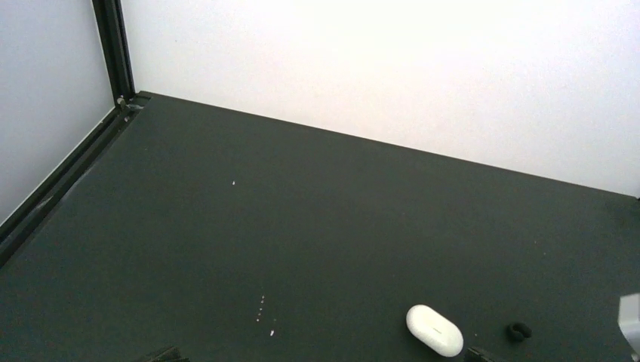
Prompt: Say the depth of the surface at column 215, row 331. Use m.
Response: Approximately 0.331 m.

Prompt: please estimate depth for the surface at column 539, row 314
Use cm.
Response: The camera is 44.3 cm from the surface at column 539, row 314.

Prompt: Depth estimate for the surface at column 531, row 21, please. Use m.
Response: Looks like 0.520 m.

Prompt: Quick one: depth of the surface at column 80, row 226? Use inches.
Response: Looks like 14.8 in.

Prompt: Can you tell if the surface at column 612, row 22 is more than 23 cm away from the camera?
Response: Yes.

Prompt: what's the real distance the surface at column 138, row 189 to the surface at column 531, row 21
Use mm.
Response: Straight line: 645 mm.

